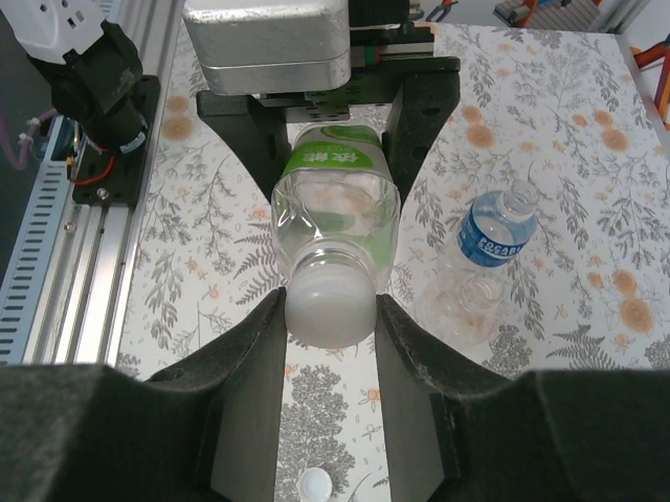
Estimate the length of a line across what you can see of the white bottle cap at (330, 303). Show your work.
Actual span ≈ 3.0 cm
Edges: (330, 263), (330, 348)
Apparent span = 348 - 263 = 85 px
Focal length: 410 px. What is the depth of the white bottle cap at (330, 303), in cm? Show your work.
Distance = focal length · actual span / apparent span = 410 · 3.0 / 85 = 14.5 cm
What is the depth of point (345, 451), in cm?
39.2
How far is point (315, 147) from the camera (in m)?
0.19
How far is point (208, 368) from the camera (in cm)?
8.0
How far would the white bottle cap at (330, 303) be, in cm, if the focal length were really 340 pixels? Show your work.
Distance = focal length · actual span / apparent span = 340 · 3.0 / 85 = 12.0 cm
